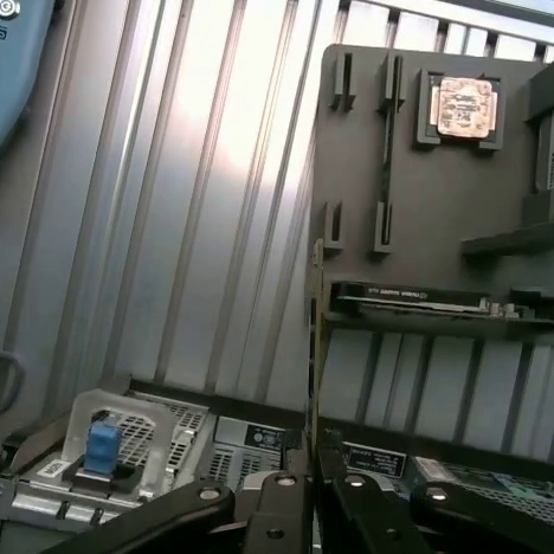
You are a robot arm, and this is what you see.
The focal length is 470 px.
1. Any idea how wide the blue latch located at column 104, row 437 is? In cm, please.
The width of the blue latch located at column 104, row 437 is 1.4 cm.
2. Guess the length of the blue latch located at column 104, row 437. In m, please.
The actual length of the blue latch located at column 104, row 437 is close to 0.021 m.
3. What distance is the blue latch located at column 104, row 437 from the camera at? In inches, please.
The estimated depth of the blue latch located at column 104, row 437 from the camera is 7.8 in.
